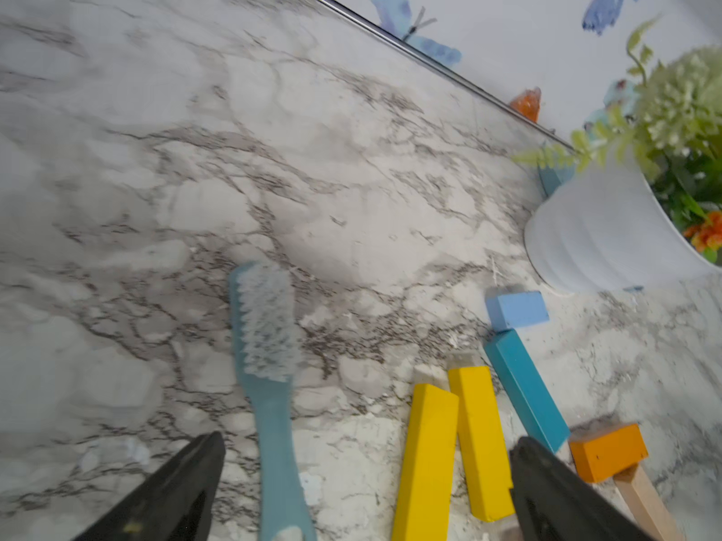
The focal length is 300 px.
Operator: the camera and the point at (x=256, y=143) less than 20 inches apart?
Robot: Yes
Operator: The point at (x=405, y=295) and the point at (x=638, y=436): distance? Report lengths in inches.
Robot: Somewhere around 10.3 inches.
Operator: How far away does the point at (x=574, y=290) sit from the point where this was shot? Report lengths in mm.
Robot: The camera is 304 millimeters from the point at (x=574, y=290).
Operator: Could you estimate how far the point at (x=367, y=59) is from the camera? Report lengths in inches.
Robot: 12.8 inches from the camera.
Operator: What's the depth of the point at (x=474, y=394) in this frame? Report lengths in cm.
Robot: It's roughly 22.3 centimeters from the lens.
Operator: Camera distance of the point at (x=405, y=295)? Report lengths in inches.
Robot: Its depth is about 9.6 inches.
